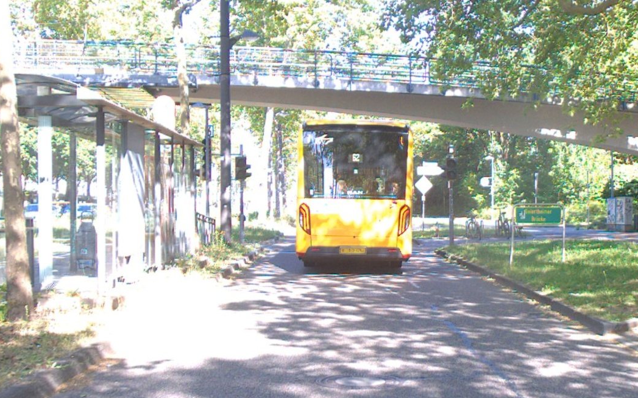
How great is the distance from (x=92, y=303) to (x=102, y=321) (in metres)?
1.43

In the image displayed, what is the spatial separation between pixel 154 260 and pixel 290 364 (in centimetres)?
748

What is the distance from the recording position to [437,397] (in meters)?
7.78

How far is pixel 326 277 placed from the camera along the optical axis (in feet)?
65.4

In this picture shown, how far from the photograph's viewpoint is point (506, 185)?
246 feet

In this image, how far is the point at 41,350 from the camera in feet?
30.0

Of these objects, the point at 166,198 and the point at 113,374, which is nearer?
the point at 113,374

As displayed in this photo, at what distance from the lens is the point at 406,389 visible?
8.02 m

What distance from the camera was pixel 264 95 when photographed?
3572cm

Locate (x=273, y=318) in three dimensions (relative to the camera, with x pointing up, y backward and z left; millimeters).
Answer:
(-1522, -13209, 609)

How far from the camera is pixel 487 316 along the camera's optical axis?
13195mm

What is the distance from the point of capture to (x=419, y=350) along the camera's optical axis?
10.3 m

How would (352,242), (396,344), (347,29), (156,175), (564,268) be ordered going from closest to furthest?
(396,344) → (156,175) → (564,268) → (352,242) → (347,29)

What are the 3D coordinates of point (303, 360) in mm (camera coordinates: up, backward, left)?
(-1505, -9632, 153)

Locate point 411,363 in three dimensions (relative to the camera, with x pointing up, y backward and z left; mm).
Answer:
(-1499, -9381, -882)

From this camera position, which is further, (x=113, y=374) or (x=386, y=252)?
(x=386, y=252)

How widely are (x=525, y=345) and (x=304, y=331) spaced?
8.81 feet

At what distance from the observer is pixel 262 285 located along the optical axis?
1825 cm

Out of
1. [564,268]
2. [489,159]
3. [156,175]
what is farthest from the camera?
[489,159]

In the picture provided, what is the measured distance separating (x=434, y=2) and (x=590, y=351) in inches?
531

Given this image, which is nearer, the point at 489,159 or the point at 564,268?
the point at 564,268

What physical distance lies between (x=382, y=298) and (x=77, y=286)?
4803 millimetres

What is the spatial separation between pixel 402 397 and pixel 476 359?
215cm
